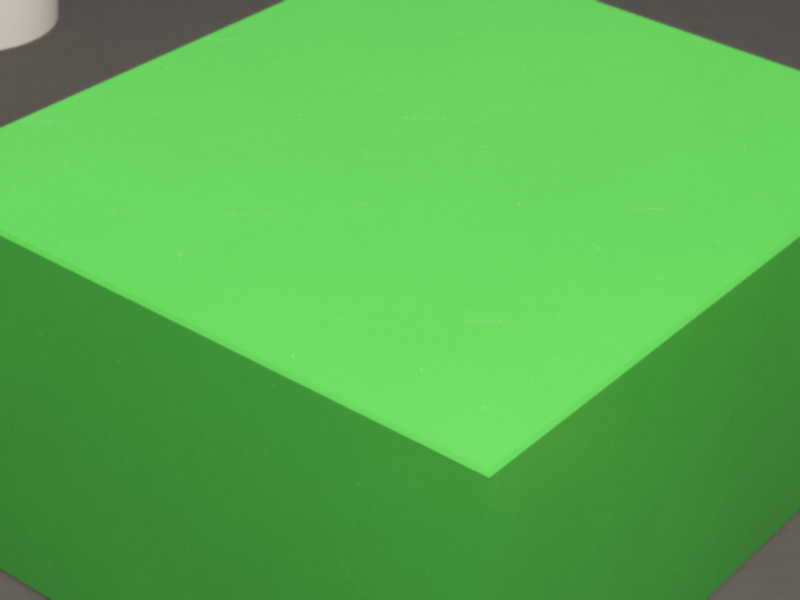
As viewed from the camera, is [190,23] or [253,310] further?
[190,23]

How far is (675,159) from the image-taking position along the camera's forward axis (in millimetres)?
443

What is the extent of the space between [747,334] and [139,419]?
12.3 centimetres

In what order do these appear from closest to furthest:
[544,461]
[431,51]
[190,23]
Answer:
[544,461] < [431,51] < [190,23]

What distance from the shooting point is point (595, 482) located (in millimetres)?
381

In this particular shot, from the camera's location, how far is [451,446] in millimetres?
349

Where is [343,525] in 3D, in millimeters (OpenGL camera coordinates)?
(-10, -41, -372)

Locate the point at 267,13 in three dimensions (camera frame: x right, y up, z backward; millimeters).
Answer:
(-32, 69, -496)

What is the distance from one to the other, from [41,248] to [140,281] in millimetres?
23

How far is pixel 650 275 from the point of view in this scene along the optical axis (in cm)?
40.1

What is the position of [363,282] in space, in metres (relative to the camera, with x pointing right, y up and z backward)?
(-0.007, 0.003, -0.393)

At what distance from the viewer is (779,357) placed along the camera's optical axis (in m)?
0.436

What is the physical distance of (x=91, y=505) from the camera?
16.51 inches

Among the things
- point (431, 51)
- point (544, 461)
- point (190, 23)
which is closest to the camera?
point (544, 461)

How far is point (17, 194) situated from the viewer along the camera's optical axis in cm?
41.4

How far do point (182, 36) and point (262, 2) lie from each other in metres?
0.040

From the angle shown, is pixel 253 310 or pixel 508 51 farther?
pixel 508 51

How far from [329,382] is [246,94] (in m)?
0.115

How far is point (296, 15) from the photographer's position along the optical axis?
49.6cm

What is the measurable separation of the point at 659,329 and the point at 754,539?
0.331 feet

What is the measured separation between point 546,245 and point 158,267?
0.077m

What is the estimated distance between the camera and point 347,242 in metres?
0.405
